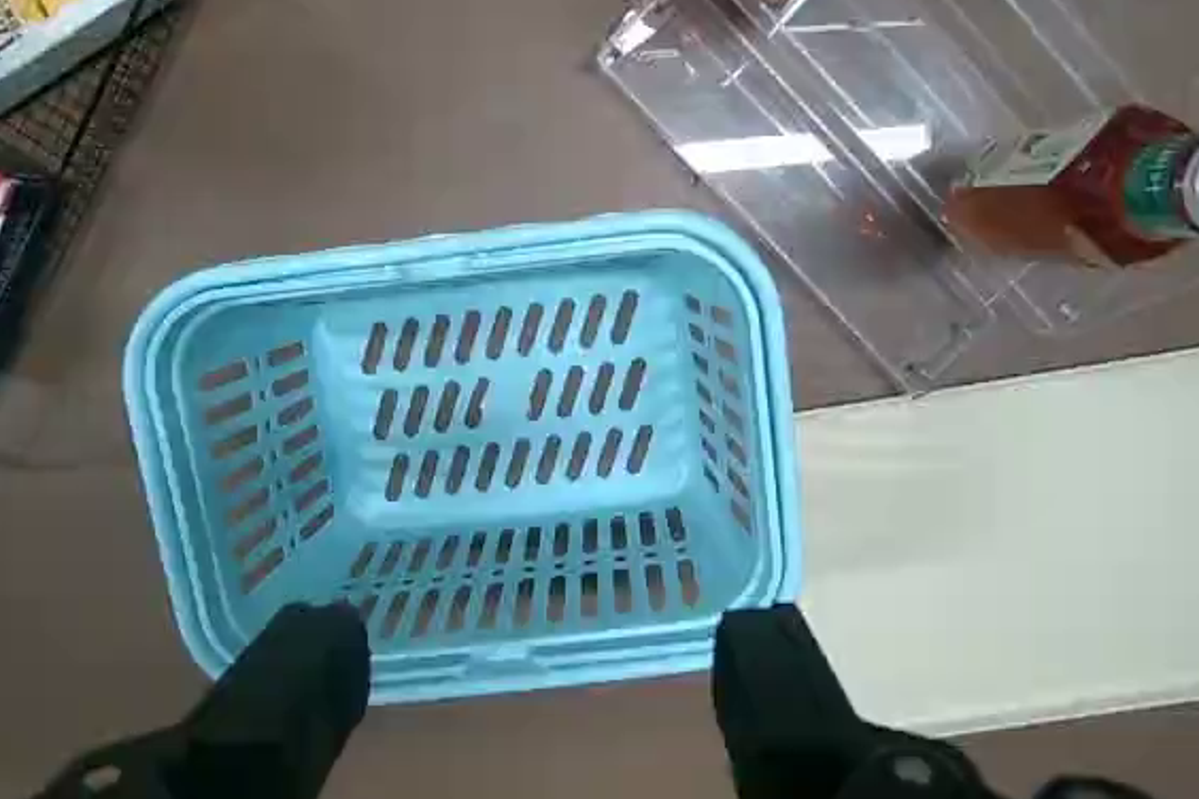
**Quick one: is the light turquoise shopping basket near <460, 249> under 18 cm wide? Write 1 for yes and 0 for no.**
0

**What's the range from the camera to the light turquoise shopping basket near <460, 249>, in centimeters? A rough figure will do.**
39 cm

